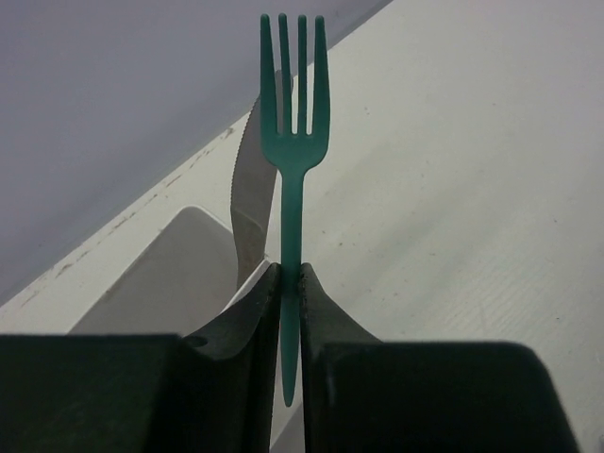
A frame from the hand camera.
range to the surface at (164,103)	16 in
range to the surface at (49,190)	15 in
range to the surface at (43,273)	16 in
